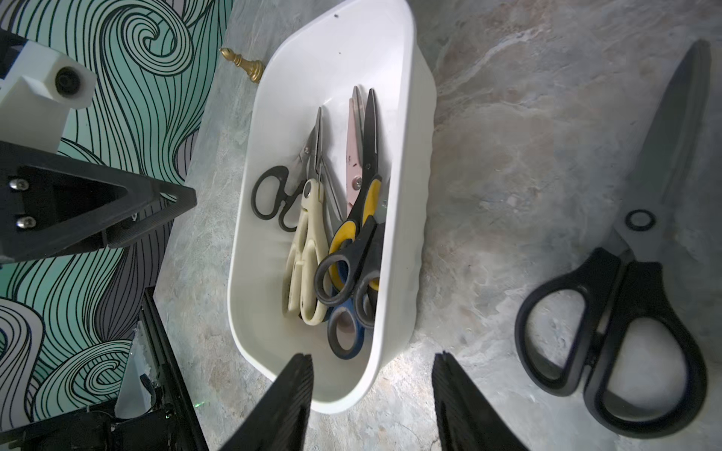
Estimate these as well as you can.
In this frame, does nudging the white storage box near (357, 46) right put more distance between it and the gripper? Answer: no
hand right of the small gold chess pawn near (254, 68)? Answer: yes
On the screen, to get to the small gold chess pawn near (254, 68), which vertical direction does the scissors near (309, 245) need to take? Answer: up
